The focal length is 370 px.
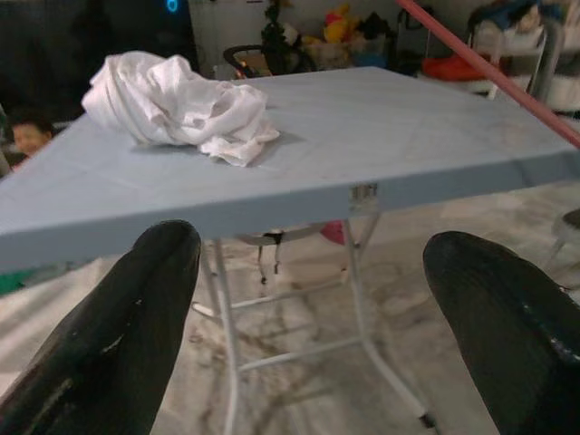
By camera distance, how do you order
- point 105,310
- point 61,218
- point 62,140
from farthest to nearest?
point 62,140 > point 61,218 > point 105,310

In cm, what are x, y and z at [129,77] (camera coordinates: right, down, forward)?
(-21.3, -18.0, 47.5)

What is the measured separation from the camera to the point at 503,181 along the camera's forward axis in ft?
1.414

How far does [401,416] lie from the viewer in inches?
35.40

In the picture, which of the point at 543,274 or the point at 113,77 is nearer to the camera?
the point at 543,274

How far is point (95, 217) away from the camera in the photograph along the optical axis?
33.7cm

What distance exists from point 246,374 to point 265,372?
0.056 m

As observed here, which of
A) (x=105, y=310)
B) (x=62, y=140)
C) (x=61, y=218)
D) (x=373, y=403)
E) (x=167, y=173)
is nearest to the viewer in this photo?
(x=105, y=310)

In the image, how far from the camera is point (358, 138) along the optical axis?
50.8 centimetres

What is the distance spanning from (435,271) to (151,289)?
7.2cm

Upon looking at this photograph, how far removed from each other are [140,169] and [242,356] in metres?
0.804

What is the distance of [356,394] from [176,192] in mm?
813

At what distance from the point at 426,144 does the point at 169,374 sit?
458 mm

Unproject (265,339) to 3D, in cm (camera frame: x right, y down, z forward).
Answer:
(-8.7, 38.0, 113.8)

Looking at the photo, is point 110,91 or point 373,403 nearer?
point 110,91

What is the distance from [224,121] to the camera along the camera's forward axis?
47.0cm

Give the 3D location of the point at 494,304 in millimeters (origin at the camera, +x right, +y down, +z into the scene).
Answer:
(39, 17, 72)

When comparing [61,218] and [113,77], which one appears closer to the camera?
[61,218]

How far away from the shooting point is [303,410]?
92.9cm

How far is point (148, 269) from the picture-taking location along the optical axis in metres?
0.073

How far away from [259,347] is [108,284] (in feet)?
3.658

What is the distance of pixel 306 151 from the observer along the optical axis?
0.465 metres

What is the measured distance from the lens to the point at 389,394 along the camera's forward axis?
3.127ft
